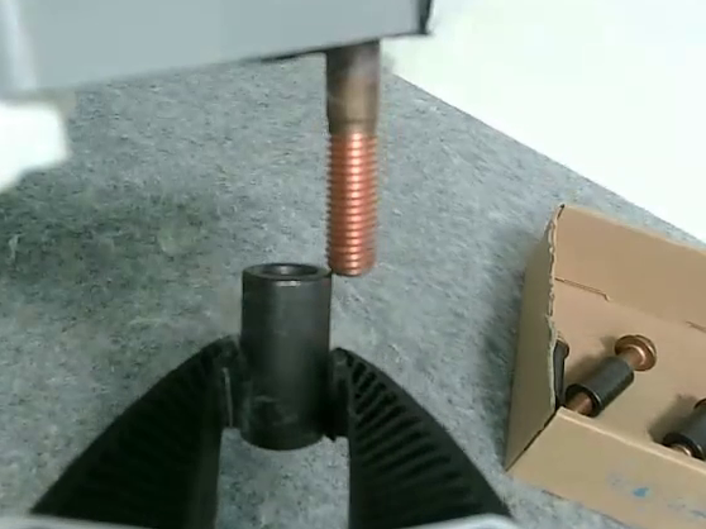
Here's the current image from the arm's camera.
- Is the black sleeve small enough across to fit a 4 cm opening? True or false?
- True
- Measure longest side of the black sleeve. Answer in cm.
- ~3.7 cm
